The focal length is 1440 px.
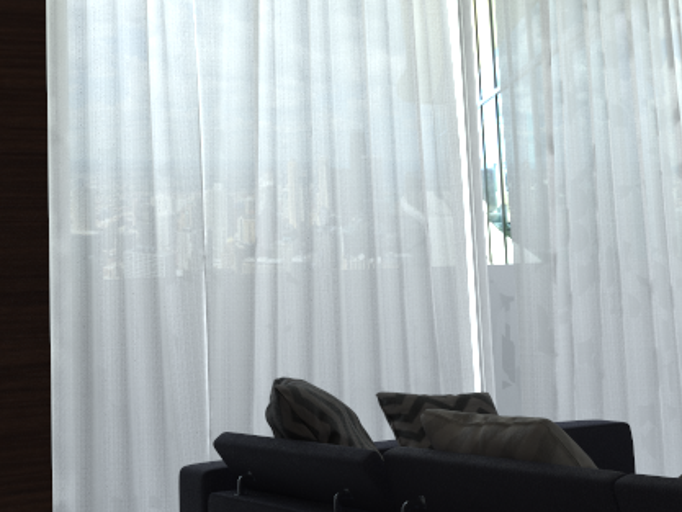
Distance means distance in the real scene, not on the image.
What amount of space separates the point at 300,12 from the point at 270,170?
59cm

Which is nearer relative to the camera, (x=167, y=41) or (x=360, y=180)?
(x=167, y=41)

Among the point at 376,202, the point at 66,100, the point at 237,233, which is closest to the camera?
the point at 66,100

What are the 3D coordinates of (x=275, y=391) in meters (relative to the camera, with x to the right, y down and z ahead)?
(-0.17, 0.36, 3.94)

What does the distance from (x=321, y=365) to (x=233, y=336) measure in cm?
37

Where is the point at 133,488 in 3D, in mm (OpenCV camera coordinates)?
(-673, 741, 4827)

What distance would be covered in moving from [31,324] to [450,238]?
283 centimetres

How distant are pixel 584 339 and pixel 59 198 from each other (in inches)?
87.1

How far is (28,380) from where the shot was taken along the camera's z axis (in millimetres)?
2912

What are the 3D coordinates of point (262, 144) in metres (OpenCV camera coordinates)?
(-0.28, -0.40, 5.17)

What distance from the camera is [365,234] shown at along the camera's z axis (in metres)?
5.31

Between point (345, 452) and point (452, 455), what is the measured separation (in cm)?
38

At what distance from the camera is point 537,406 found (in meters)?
5.67

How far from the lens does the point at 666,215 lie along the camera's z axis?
20.0 feet

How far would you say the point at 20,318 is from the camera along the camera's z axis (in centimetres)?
291

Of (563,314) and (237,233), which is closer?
(237,233)

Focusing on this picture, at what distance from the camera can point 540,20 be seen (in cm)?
570

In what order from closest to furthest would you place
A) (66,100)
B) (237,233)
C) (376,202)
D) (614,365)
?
(66,100) < (237,233) < (376,202) < (614,365)

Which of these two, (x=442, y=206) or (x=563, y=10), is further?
(x=563, y=10)

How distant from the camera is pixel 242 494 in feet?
13.5

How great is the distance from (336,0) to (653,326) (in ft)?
6.11

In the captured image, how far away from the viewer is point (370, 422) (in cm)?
531

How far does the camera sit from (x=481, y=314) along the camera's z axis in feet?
18.7
